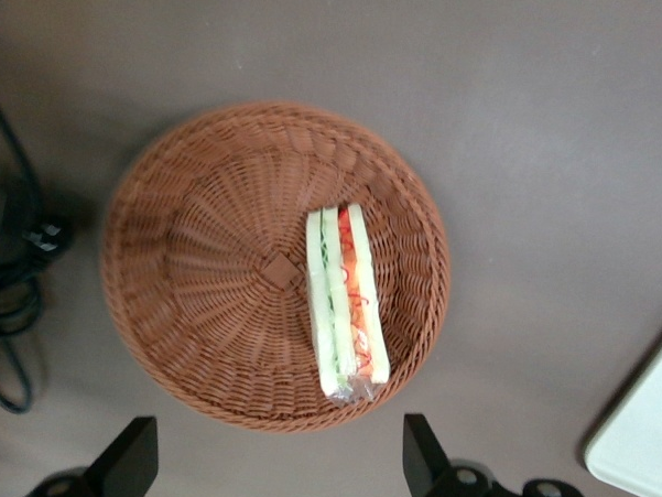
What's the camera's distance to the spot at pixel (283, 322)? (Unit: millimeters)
Looks like 407mm.
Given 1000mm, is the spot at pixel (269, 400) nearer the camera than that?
yes
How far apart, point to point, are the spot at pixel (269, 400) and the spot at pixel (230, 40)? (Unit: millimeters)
Close to 323mm.
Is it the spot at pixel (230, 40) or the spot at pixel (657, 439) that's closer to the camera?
That's the spot at pixel (230, 40).
